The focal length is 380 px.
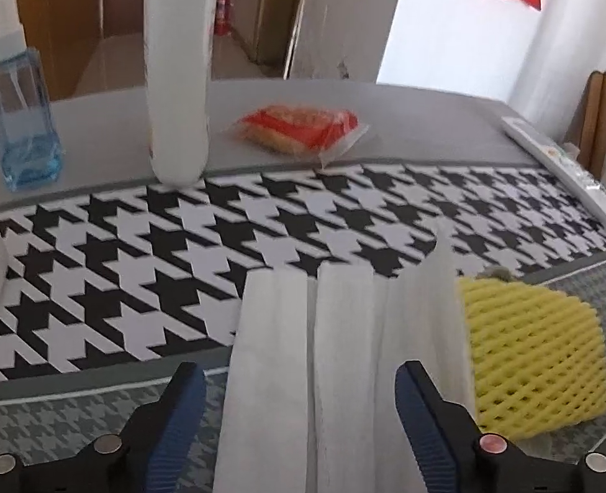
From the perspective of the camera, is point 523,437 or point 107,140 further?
point 107,140

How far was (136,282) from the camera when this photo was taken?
0.166 metres

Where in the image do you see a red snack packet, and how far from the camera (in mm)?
[296,127], 253 mm

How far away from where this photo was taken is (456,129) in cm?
36.1

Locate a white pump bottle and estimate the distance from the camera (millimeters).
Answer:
[180,41], 161 millimeters

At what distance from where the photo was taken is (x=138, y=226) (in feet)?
0.630

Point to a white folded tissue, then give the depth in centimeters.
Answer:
[328,395], 13.7 centimeters

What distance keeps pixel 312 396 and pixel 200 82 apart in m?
0.161

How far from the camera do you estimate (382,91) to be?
15.48 inches

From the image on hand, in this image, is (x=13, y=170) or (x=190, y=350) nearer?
(x=190, y=350)

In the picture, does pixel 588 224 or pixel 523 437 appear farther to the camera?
pixel 588 224

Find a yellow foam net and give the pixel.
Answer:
(533, 358)

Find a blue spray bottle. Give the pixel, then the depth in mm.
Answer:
[20, 115], 173 mm

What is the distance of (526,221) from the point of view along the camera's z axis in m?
0.264

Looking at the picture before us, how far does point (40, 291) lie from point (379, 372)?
15.9 cm

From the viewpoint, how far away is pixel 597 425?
0.144 meters

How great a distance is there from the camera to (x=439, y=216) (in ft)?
0.791

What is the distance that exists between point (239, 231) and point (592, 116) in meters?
2.333

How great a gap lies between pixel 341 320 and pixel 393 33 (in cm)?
124.5

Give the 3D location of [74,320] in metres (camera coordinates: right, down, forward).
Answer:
(-0.102, 0.032, 0.146)

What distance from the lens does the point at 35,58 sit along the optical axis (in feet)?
0.540

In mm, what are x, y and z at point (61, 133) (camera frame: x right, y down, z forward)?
(-189, -92, 249)
